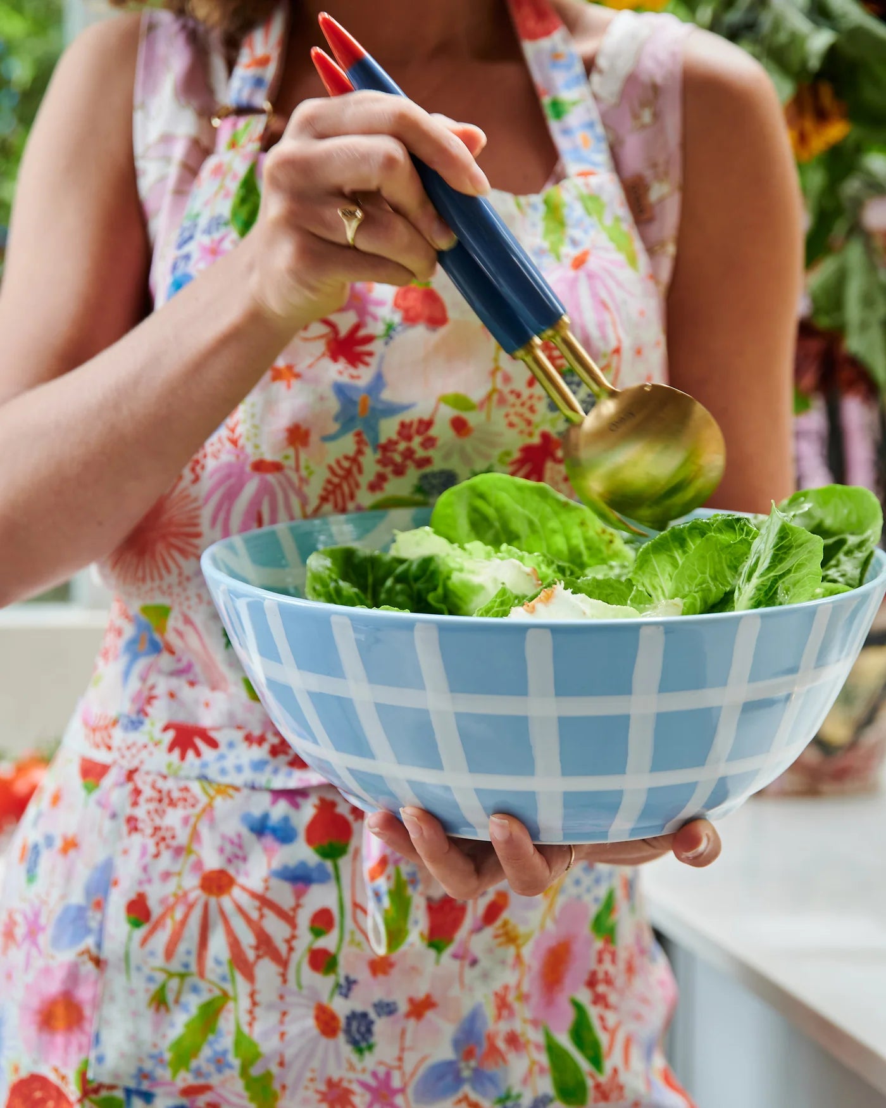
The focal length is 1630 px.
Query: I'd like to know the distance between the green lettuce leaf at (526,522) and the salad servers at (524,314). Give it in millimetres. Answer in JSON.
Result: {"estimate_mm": 116}
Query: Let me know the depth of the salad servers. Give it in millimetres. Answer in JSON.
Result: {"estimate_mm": 619}
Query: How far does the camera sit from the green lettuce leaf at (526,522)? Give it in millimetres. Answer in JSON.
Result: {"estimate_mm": 704}
